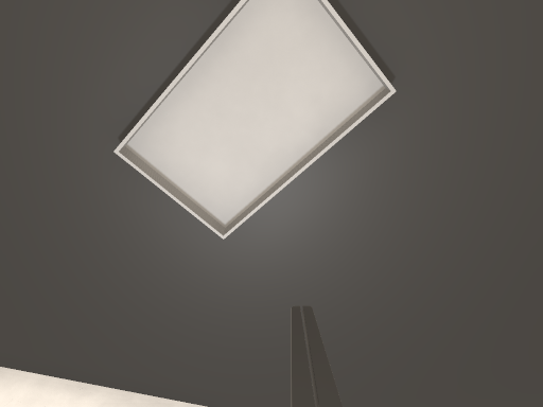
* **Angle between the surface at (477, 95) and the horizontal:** 0 degrees
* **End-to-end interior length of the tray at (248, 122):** 8.9 inches
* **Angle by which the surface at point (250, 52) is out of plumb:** 90 degrees
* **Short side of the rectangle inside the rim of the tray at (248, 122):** 5.5 inches
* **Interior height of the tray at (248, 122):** 0.7 inches
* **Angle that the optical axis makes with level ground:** 62 degrees
